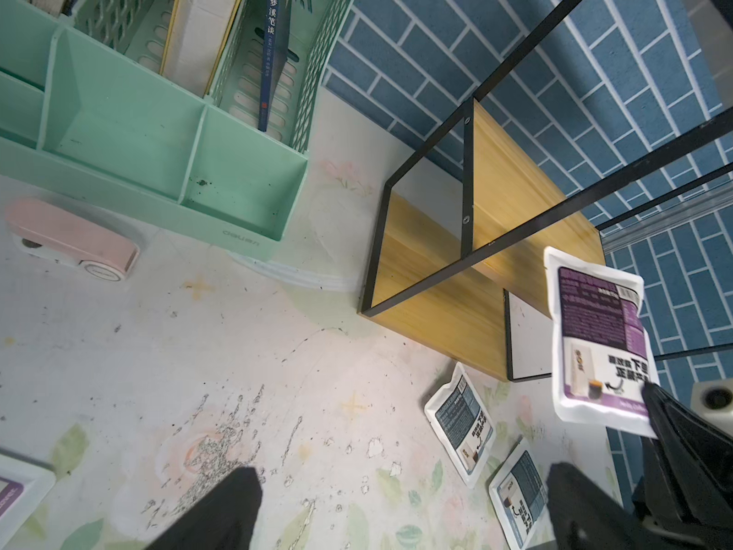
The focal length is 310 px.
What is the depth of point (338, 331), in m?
0.349
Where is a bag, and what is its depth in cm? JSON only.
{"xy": [602, 354], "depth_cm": 23.1}
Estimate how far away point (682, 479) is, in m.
0.198
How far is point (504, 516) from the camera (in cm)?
41.2
